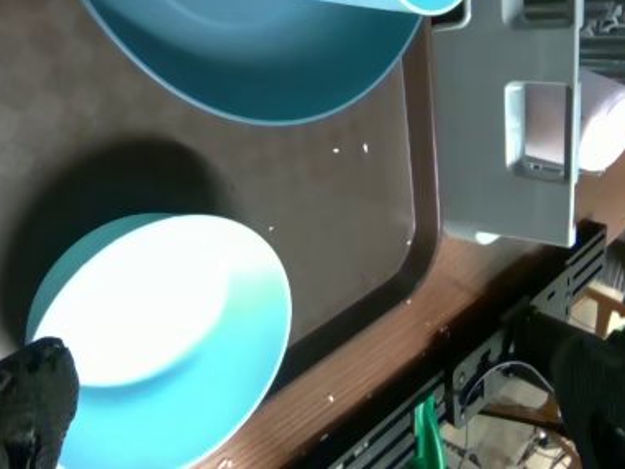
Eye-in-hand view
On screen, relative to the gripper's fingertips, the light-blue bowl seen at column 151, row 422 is lower.
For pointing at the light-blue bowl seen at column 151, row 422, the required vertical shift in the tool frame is down.
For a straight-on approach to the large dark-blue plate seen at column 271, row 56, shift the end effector 2.0 cm to the left and 0.6 cm up.
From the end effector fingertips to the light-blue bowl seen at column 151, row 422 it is 19.5 cm.
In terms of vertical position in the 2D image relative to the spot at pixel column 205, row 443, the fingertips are further up.
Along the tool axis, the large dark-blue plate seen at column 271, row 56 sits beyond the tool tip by 20.1 cm.
